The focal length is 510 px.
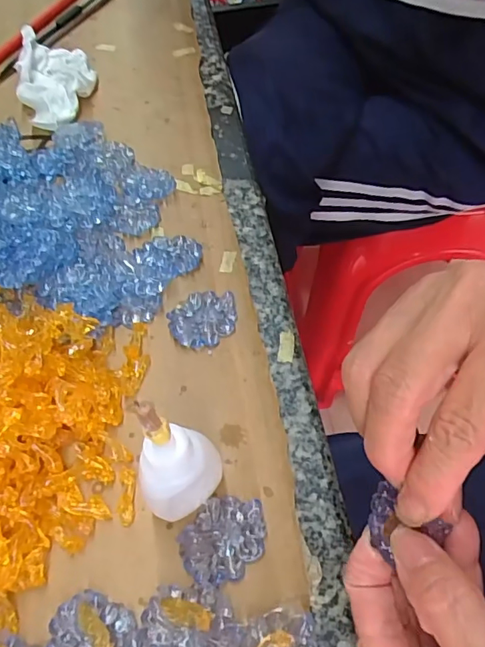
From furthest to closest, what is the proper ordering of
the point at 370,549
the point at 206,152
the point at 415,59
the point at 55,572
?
the point at 415,59, the point at 206,152, the point at 55,572, the point at 370,549

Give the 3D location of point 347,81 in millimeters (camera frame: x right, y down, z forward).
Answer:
(104, -239, 501)

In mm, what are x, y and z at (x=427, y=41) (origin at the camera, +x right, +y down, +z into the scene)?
(179, -273, 489)

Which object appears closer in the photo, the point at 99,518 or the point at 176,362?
the point at 99,518

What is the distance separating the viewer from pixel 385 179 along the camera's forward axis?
52.5 cm

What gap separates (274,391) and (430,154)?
1.269 feet

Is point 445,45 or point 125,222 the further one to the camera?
point 445,45

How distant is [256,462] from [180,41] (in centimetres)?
34.9

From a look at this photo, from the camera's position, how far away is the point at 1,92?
386 mm

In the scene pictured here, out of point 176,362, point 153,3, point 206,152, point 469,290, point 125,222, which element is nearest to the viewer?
point 469,290

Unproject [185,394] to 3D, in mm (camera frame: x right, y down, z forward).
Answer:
(-29, 36, 254)

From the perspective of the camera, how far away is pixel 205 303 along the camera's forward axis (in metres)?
0.278

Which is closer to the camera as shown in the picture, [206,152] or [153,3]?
[206,152]

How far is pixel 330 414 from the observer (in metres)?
0.995

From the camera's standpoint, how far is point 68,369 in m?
0.242

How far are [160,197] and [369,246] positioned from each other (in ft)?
1.476

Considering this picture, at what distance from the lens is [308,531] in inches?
8.86

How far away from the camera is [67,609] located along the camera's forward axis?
0.199m

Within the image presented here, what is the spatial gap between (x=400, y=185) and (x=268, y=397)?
14.44 inches

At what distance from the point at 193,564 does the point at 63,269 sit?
16.5cm

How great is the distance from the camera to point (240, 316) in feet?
0.906

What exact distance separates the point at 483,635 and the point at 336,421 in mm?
862

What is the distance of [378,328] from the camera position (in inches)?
7.12
